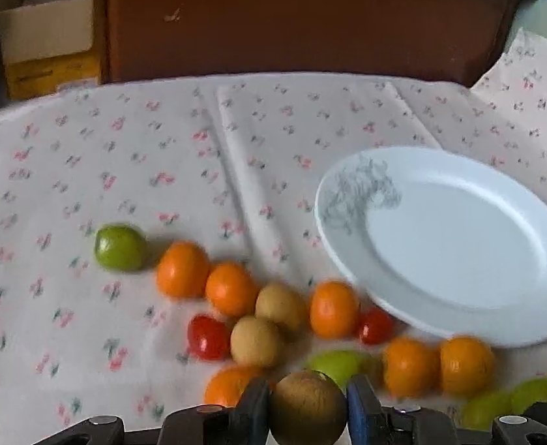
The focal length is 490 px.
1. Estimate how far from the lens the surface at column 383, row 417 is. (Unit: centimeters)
It's about 10.2 centimetres away.
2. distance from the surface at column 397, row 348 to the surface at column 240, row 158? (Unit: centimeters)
Straight line: 20.4 centimetres.
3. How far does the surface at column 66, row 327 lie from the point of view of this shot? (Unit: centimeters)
Estimated at 24.5 centimetres.
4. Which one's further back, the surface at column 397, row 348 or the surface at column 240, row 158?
The surface at column 240, row 158, by depth.
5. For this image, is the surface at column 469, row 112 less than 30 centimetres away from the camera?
nope
